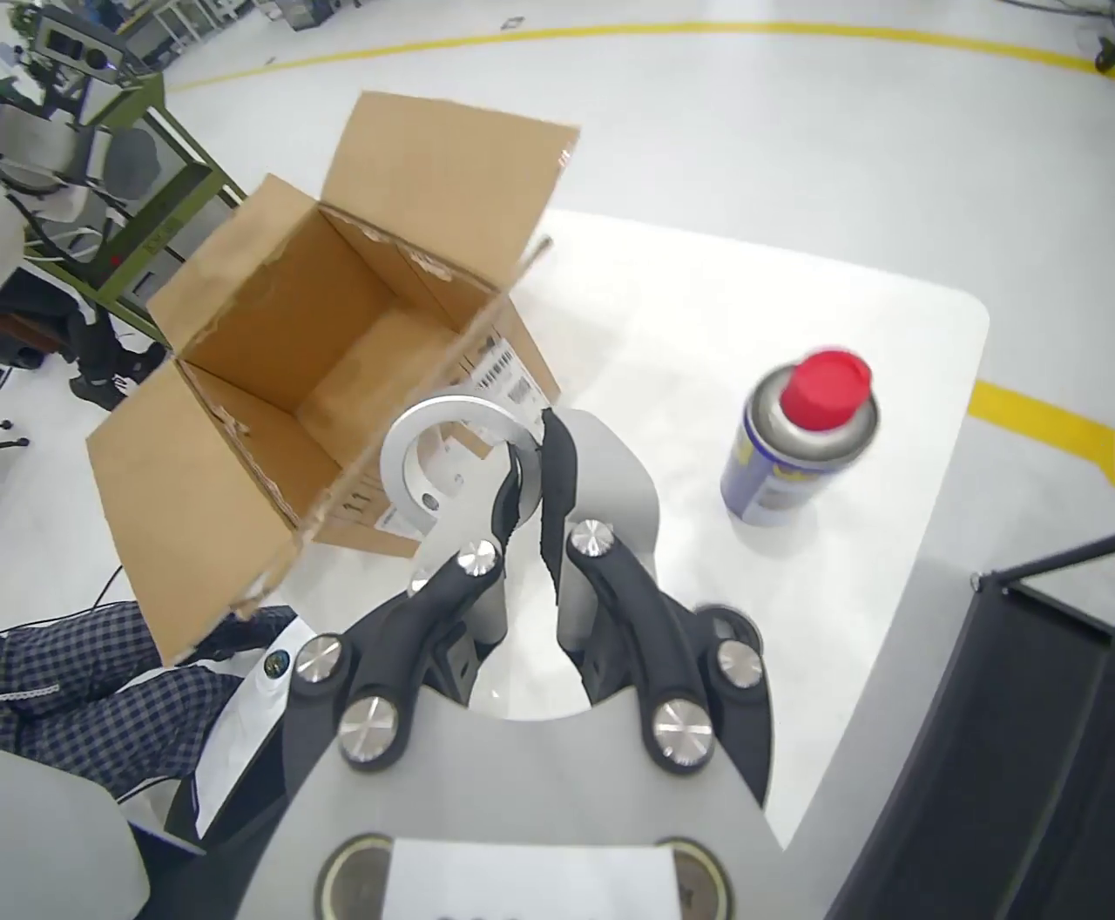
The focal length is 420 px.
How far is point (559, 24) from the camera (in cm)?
216.8
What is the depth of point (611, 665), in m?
0.077
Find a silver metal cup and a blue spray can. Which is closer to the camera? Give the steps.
Silver metal cup: pixel (402, 443), depth ≈ 12.4 cm
Blue spray can: pixel (802, 446), depth ≈ 20.5 cm
Depths: 12.4 < 20.5
Answer: silver metal cup
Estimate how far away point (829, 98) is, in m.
1.405
